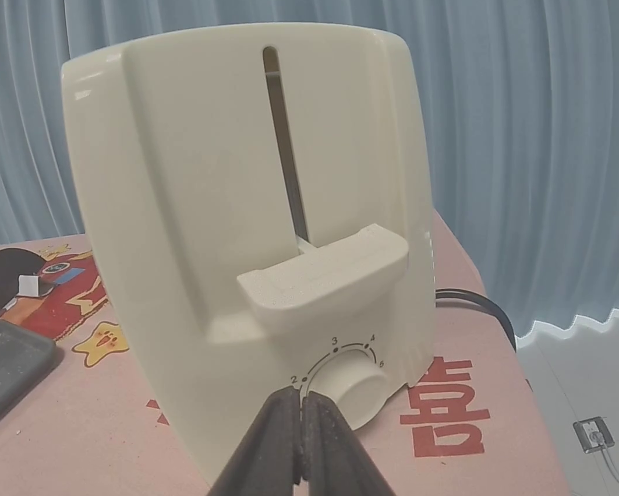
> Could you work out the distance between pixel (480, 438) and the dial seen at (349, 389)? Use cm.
7.5
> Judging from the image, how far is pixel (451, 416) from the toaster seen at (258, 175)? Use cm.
13.7
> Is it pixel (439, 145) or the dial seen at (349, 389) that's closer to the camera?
dial seen at (349, 389)
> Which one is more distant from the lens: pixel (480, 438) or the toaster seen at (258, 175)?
pixel (480, 438)
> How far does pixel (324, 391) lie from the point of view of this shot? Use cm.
9.9
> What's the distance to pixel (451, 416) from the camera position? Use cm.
12.5
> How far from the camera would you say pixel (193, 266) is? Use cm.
7.9
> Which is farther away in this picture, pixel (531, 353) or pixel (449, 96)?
pixel (531, 353)
